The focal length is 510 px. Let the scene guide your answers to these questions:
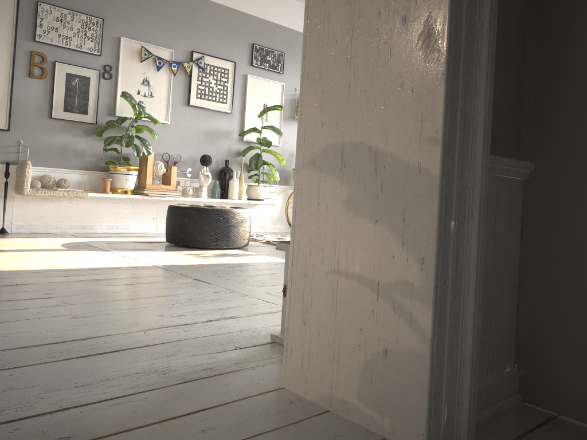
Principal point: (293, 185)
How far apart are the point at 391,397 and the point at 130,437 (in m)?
0.51

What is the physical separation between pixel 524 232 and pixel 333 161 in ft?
1.73

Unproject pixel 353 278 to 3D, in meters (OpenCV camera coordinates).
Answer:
(0.13, 0.20, 1.11)

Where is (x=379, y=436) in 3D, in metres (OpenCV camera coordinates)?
(0.17, 0.51, 1.03)

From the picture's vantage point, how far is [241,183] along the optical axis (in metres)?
5.78

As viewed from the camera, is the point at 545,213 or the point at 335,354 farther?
the point at 545,213

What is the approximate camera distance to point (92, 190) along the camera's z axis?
15.7ft

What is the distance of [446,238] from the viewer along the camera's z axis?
0.98 metres

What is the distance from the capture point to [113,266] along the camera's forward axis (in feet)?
9.70

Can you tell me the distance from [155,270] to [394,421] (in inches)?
85.2

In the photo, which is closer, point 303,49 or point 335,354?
point 335,354

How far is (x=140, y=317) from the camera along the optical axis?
1.84 meters

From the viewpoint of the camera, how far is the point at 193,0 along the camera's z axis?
220 inches

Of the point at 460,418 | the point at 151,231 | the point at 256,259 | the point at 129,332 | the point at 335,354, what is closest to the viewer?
the point at 460,418

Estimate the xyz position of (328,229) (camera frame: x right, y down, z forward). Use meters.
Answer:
(0.08, 0.10, 1.18)

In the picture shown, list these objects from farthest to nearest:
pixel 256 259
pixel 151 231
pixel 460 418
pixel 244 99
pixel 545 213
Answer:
pixel 244 99, pixel 151 231, pixel 256 259, pixel 545 213, pixel 460 418

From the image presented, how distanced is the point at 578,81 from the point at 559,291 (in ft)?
1.65

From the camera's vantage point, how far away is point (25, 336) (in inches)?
60.9

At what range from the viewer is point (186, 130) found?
5.57 m

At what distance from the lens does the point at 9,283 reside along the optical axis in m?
2.29

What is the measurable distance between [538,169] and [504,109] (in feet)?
0.59

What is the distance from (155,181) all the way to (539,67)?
457cm

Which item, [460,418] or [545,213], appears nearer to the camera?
[460,418]
